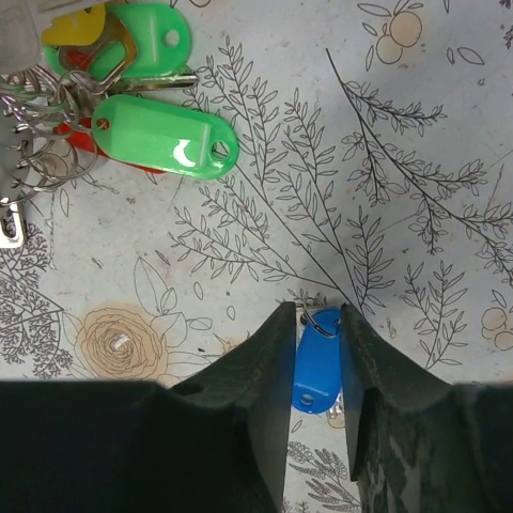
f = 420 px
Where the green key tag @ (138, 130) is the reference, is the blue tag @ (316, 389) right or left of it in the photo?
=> Right
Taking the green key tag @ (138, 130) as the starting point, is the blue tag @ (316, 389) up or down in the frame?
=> Down
